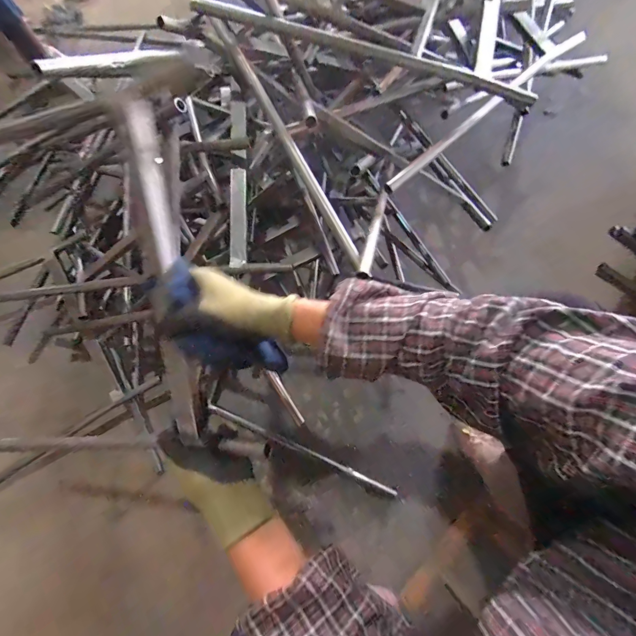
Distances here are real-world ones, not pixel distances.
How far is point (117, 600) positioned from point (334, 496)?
32.17 inches

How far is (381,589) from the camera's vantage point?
673 millimetres

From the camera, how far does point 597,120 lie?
102.3cm

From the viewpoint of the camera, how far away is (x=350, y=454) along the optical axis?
0.786 m

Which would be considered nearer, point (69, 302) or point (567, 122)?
point (69, 302)

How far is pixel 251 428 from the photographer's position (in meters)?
0.790

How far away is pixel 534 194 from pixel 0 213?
1676 mm

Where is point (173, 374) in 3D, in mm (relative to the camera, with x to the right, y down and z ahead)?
(-359, 141, 827)

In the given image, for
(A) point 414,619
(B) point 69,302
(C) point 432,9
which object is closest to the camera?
(C) point 432,9

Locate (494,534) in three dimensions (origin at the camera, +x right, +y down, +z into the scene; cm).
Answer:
(36.4, 44.7, 68.9)

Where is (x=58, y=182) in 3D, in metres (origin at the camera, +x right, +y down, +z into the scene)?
(-0.751, -0.393, 0.960)

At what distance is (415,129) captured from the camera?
2.687 feet

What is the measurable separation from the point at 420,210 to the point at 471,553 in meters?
0.835

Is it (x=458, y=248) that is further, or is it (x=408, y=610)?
(x=458, y=248)

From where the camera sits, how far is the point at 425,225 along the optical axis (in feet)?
3.159

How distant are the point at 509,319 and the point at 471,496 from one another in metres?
0.612

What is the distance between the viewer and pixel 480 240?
94.5 cm

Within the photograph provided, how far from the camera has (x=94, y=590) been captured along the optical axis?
96.4cm

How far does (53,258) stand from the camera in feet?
2.570

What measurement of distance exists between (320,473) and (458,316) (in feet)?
1.953

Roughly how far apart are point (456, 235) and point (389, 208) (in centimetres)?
25.3

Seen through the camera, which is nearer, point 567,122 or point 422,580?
point 422,580

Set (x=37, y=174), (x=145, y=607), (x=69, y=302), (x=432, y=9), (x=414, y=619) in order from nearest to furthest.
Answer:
(x=432, y=9) < (x=414, y=619) < (x=69, y=302) < (x=37, y=174) < (x=145, y=607)
